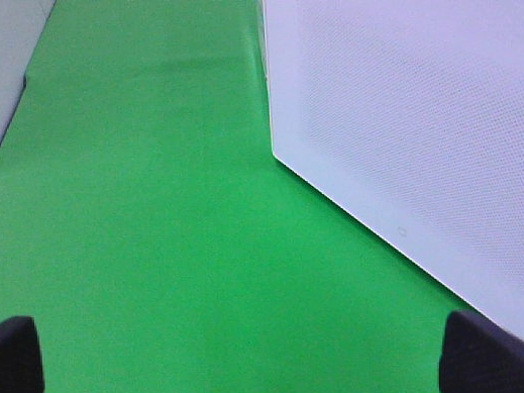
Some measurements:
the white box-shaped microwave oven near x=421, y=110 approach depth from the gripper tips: 25 centimetres
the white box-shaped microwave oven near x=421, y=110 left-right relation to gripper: right
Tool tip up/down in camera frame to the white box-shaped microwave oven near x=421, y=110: up
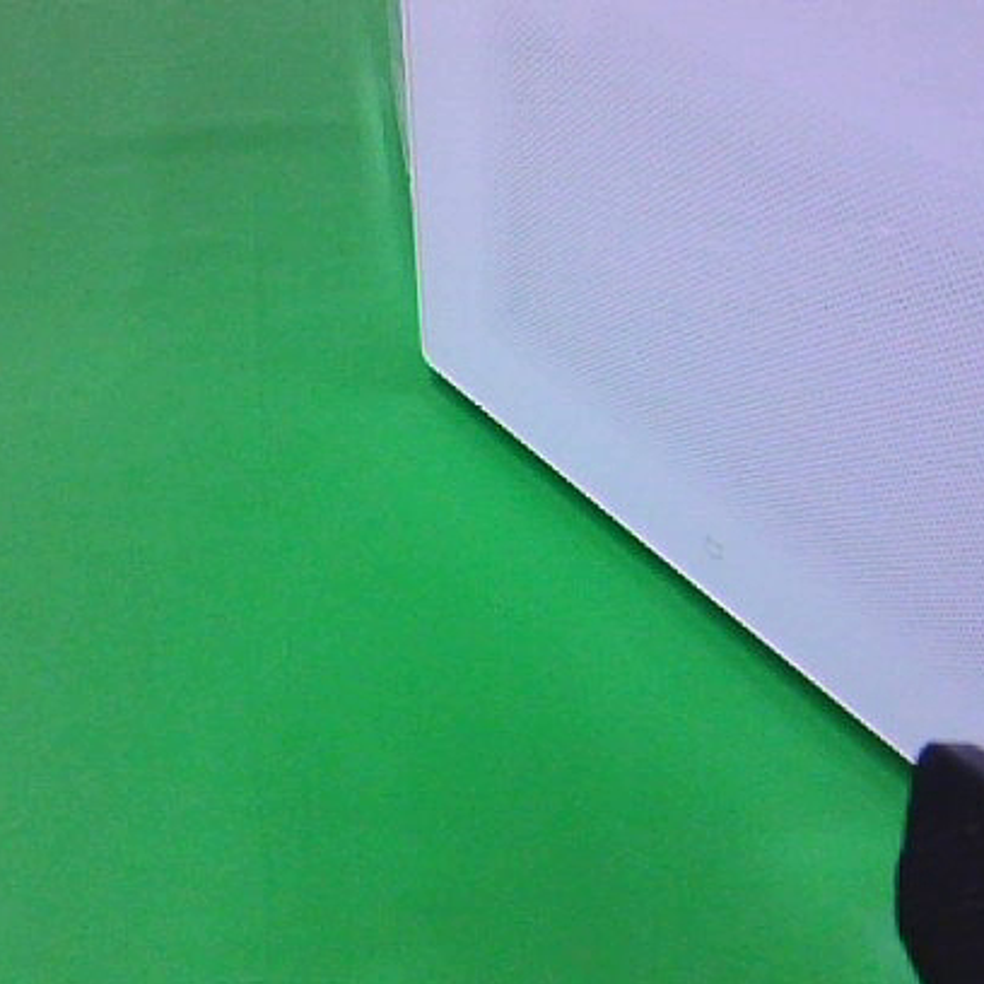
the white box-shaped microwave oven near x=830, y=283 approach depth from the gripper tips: 23 centimetres
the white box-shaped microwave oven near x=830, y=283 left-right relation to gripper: right
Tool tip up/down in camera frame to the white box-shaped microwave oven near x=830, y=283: up
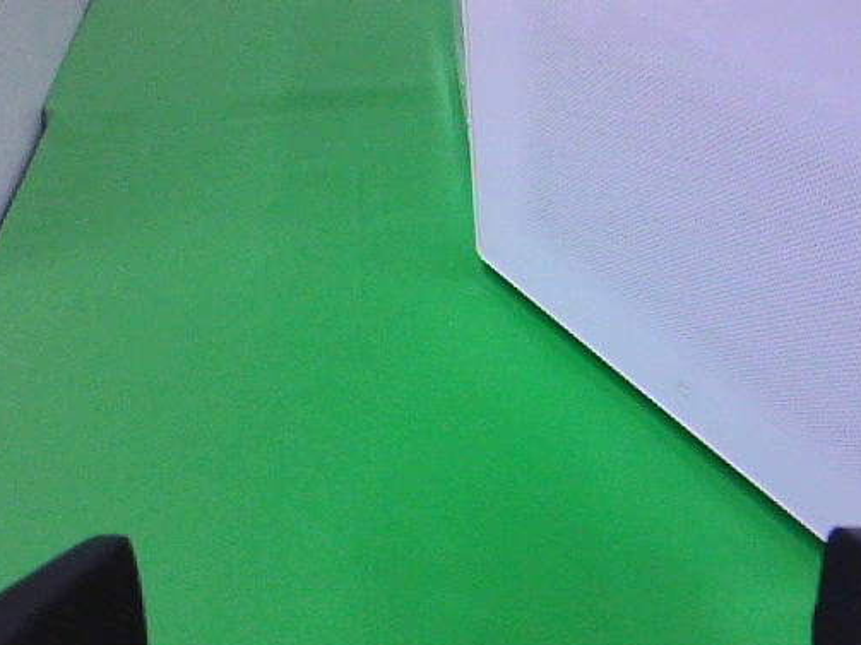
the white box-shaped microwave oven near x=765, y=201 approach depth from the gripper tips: 23 centimetres
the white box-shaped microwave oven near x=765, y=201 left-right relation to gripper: right
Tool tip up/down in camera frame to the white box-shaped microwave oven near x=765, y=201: up
